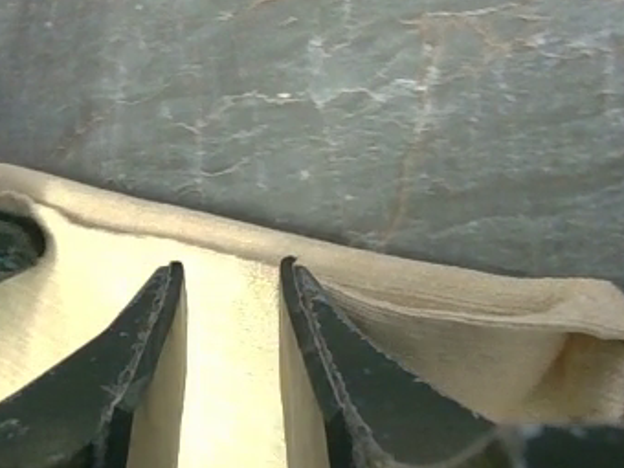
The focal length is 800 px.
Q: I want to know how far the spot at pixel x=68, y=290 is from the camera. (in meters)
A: approx. 0.241 meters
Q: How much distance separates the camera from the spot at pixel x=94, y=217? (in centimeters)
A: approx. 23.9 centimeters
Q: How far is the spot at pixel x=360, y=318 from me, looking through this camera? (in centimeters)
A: approx. 16.4 centimeters
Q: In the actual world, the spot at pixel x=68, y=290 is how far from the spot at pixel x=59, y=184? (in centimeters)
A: approx. 3.7 centimeters
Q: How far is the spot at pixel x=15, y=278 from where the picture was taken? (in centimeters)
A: approx. 25.8 centimeters
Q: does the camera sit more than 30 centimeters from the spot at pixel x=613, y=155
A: no
